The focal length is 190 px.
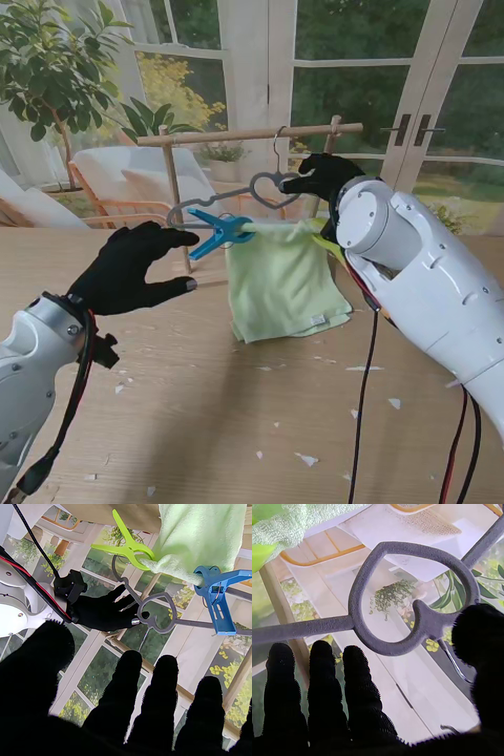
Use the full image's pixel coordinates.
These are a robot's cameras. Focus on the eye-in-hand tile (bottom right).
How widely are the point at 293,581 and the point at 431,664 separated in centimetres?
28.6

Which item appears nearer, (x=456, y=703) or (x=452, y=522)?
(x=456, y=703)

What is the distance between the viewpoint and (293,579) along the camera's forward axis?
337 millimetres

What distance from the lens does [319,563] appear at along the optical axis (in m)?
0.370

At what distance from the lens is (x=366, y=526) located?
0.442 metres

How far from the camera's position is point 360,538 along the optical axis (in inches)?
16.91

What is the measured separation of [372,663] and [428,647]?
0.107m

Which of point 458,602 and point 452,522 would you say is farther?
point 452,522

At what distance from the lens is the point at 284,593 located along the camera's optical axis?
321 mm

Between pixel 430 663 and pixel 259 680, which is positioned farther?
pixel 430 663

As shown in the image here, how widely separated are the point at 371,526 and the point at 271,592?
0.897 feet

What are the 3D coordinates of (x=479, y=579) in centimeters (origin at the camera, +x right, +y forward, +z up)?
(21.5, 47.5, 11.1)

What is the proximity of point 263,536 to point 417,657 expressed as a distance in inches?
11.11

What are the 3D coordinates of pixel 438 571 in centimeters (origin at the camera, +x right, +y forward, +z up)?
(12.3, 44.4, 12.4)

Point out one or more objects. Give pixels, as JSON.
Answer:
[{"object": "hanger", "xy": [363, 591]}]

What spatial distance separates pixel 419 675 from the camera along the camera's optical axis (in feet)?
1.080

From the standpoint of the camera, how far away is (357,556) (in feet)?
1.330

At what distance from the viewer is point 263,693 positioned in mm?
251
